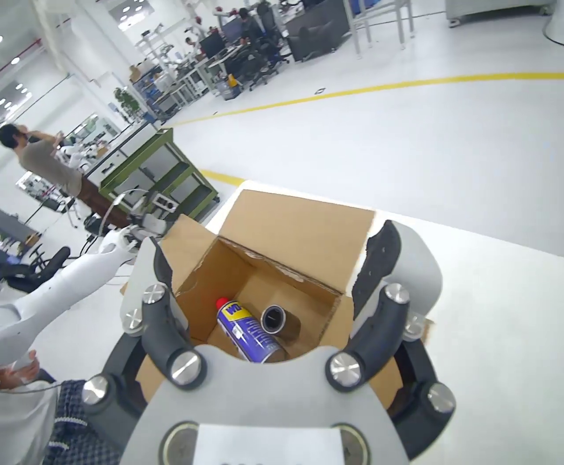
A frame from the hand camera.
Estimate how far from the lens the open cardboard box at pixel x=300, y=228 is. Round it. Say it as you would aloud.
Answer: Thirty-four centimetres
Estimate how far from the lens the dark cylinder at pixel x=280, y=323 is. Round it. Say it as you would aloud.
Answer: Thirty-seven centimetres
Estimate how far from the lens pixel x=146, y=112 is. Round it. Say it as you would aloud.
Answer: Four hundred ninety-one centimetres
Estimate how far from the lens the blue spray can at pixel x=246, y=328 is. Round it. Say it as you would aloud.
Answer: Forty centimetres
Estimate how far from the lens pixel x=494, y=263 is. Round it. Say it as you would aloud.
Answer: Thirty-two centimetres
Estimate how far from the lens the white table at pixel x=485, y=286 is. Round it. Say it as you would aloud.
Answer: Thirty-one centimetres
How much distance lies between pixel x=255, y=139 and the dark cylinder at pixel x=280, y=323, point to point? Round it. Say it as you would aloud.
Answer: Two hundred fifty-nine centimetres
